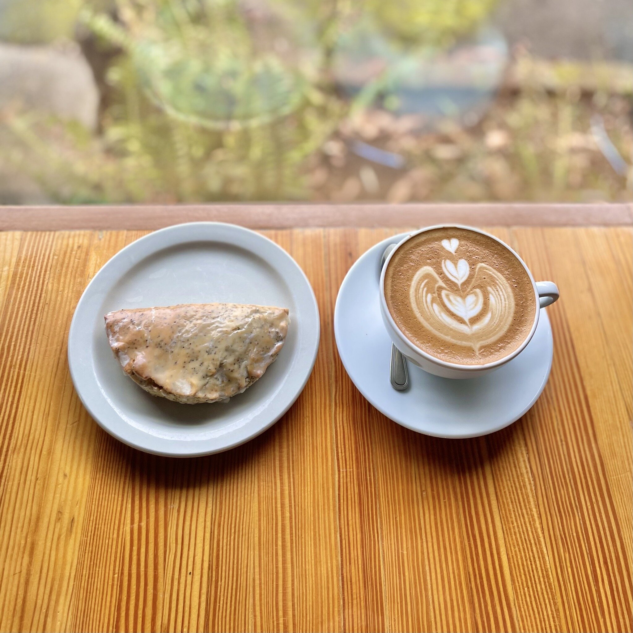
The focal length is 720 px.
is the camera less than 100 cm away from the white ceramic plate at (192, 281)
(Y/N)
Y
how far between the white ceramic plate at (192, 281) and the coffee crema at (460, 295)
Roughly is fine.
Around 20 cm.
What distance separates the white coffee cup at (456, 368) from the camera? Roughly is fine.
Estimated at 47 cm.
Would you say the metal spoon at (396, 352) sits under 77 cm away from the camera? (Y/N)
Y
